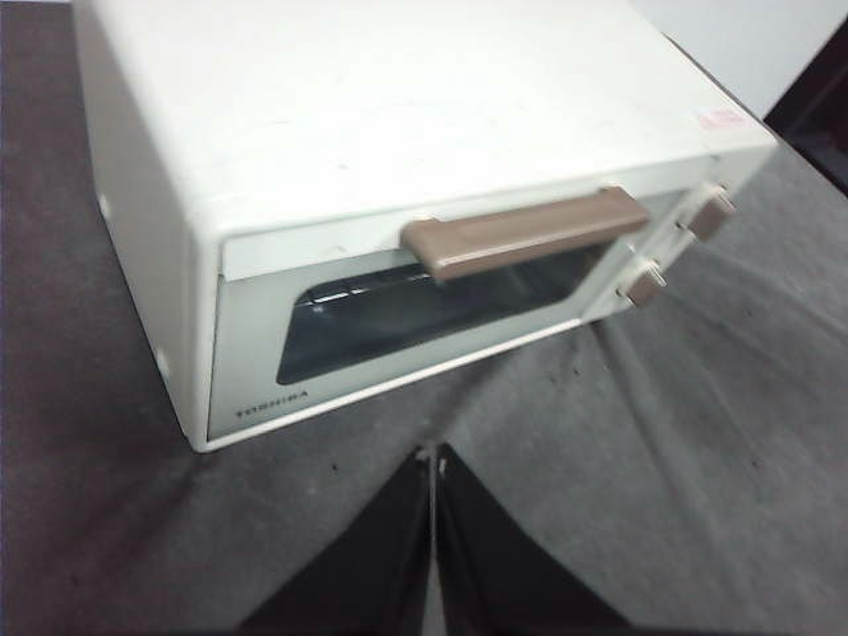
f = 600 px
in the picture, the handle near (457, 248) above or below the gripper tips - above
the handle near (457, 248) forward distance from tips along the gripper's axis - 12.5 centimetres
